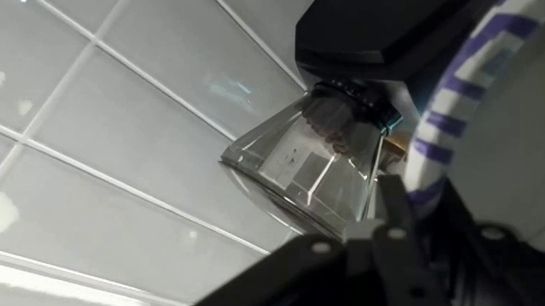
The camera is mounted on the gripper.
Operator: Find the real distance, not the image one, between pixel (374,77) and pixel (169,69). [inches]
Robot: ~8 in
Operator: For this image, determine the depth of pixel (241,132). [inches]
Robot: ~24 in
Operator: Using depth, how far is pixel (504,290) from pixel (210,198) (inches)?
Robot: ~21 in
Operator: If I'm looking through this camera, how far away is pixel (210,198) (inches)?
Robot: ~24 in
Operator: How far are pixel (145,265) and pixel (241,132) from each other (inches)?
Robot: ~7 in
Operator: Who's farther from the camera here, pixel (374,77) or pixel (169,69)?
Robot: Pixel (169,69)
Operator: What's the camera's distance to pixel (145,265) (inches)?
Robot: ~23 in
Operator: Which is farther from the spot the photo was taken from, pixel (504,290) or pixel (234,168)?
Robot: Pixel (234,168)
